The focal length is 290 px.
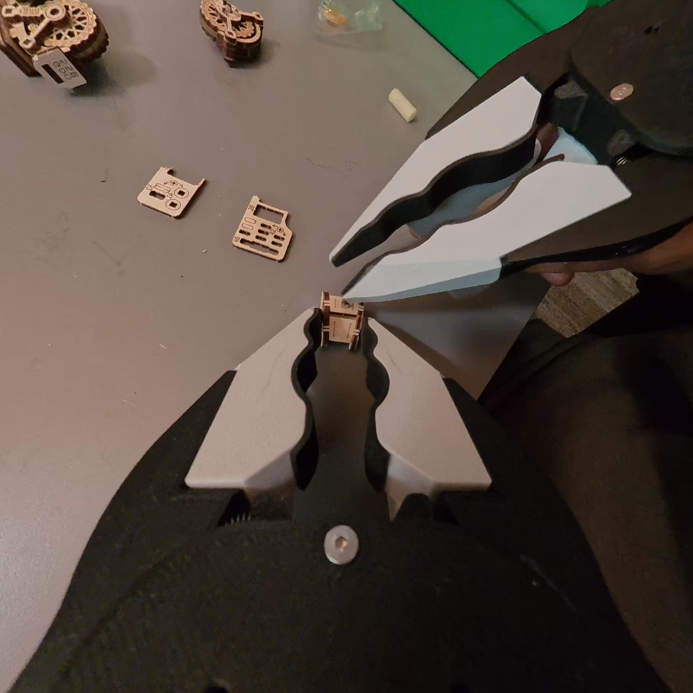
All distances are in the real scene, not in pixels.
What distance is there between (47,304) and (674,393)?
11.56 inches

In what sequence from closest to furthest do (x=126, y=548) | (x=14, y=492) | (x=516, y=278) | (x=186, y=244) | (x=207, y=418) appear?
(x=126, y=548), (x=207, y=418), (x=14, y=492), (x=186, y=244), (x=516, y=278)

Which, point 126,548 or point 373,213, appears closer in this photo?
point 126,548

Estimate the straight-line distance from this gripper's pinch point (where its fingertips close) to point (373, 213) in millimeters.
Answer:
52

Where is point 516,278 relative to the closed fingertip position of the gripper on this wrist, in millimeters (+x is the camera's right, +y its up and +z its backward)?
(121, 34, -54)

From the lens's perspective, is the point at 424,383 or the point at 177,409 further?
the point at 177,409

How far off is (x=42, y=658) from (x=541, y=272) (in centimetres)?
20.8

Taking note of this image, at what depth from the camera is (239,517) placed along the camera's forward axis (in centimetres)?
6.2

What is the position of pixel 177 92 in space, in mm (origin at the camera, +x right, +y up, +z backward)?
(-107, 161, -185)

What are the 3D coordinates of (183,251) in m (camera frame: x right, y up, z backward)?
(-0.085, 0.049, -0.152)

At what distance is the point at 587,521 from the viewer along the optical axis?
126 mm

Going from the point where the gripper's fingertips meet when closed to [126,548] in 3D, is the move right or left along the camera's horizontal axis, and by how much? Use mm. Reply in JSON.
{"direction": "left", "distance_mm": 40}

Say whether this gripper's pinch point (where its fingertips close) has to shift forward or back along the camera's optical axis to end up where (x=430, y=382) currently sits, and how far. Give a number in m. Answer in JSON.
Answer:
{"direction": "back", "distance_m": 0.061}

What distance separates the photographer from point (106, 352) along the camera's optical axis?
0.127 metres

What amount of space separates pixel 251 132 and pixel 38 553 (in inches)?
9.20

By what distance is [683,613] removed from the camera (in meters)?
0.099

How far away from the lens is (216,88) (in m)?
0.194

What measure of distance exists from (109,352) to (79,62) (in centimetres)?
16.2

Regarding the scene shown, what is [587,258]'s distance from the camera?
9.8 cm

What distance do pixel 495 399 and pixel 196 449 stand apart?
16.7 centimetres

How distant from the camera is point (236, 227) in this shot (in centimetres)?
16.4

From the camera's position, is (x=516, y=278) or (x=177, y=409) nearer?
(x=177, y=409)

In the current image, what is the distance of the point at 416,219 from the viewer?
13.3 centimetres

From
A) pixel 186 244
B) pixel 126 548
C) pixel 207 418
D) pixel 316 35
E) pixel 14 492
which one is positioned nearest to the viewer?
pixel 126 548

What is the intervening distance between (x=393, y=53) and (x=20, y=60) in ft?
0.870

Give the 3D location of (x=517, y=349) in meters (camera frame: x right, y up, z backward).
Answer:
(0.120, -0.002, -0.204)

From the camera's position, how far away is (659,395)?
14.5cm
